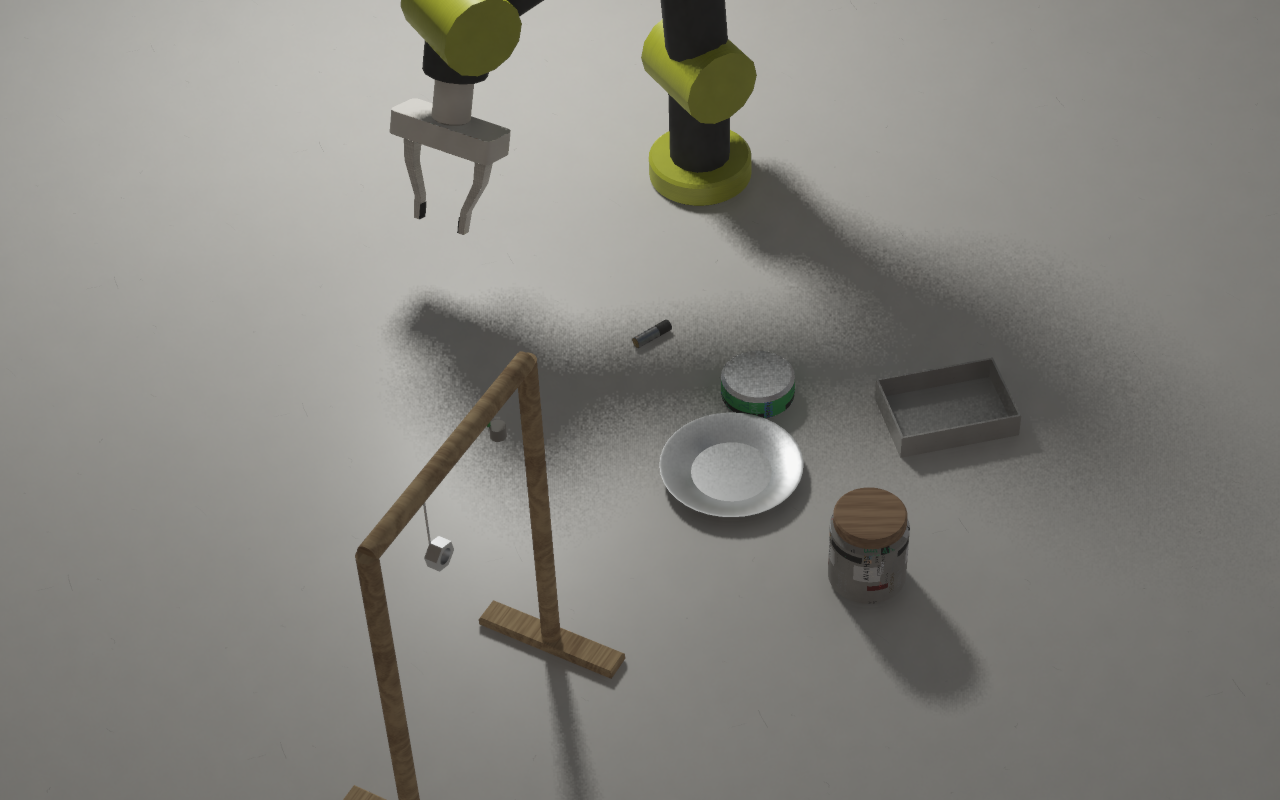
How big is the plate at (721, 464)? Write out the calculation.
Real size ≈ 16.0 cm
Edges: (659, 464), (802, 464)
Size in the image = 802 - 659 = 143 px
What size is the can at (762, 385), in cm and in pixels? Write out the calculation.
Real size ≈ 8.3 cm
Edges: (721, 385), (794, 385)
Size in the image = 794 - 721 = 73 px
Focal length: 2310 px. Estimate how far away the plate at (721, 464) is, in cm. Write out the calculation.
Distance = focal length * real size / size in the image = 2310 * 16.0 / 143 = 258.5 cm
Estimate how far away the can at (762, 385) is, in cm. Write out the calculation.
Distance = focal length * real size / size in the image = 2310 * 8.3 / 73 = 262.6 cm
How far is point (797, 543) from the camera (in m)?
2.508
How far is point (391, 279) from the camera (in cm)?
283.2
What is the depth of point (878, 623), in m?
2.425
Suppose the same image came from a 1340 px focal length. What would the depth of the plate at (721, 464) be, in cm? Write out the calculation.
Distance = focal length * real size / size in the image = 1340 * 16.0 / 143 = 149.9 cm
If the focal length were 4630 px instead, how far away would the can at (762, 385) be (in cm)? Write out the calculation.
Distance = focal length * real size / size in the image = 4630 * 8.3 / 73 = 526.4 cm
